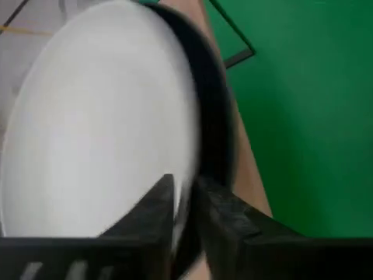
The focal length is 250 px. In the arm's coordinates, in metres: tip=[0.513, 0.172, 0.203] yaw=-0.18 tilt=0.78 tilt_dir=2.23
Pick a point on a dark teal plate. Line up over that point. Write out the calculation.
Dark teal plate: at (217, 101)
Spot straight below the gripper: (189, 186)
Gap right in the picture ≈ 0.011 m
Gap up in the picture ≈ 0.038 m
Picture right, in the arm's axes = (cos(yaw), sin(yaw)) = (cos(-0.18), sin(-0.18)) = (0.984, -0.179)
Picture up, in the arm's axes = (-sin(yaw), cos(yaw)) = (0.179, 0.984)
Move = gap right · picture right + gap up · picture up = 0.011 · (0.984, -0.179) + 0.038 · (0.179, 0.984) = (0.018, 0.035) m
New position = tip + move = (0.513, 0.172) + (0.018, 0.035) = (0.531, 0.207) m
Length of the move = √(0.018² + 0.035²) = 0.039 m
Already lined up (within 0.02 m)? 0.039 ≥ 0.02, so no
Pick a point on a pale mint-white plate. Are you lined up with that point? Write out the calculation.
Pale mint-white plate: at (94, 124)
Spot straight below the gripper: (189, 186)
Gap right in the picture ≈ -0.086 m
Gap up in the picture ≈ 0.041 m
Picture right, in the arm's axes = (cos(yaw), sin(yaw)) = (cos(-0.18), sin(-0.18)) = (0.984, -0.179)
Picture up, in the arm's axes = (-sin(yaw), cos(yaw)) = (0.179, 0.984)
Move = gap right · picture right + gap up · picture up = -0.086 · (0.984, -0.179) + 0.041 · (0.179, 0.984) = (-0.077, 0.056) m
New position = tip + move = (0.513, 0.172) + (-0.077, 0.056) = (0.436, 0.228) m
Length of the move = √((-0.077)² + 0.056²) = 0.095 m
Lined up (within 0.02 m)? 0.095 ≥ 0.02, so no
